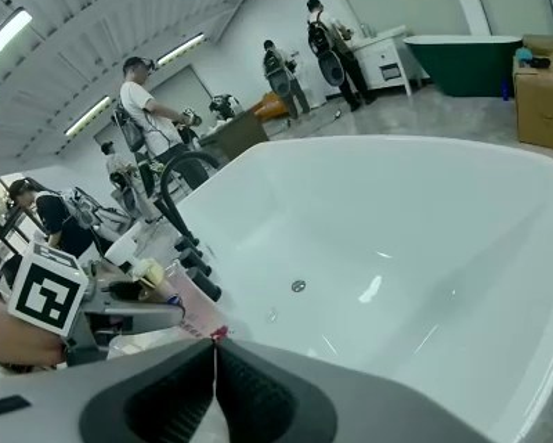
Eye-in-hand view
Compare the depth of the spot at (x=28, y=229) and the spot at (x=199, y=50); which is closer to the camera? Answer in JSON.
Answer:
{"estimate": "spot at (x=28, y=229)"}
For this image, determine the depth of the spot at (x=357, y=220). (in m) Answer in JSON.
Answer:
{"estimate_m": 0.9}
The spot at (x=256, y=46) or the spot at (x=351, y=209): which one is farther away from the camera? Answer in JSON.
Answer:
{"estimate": "spot at (x=256, y=46)"}
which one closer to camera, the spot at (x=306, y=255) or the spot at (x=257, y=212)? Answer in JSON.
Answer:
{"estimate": "spot at (x=306, y=255)"}
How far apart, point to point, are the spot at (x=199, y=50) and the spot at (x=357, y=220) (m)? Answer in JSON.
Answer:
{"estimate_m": 6.0}
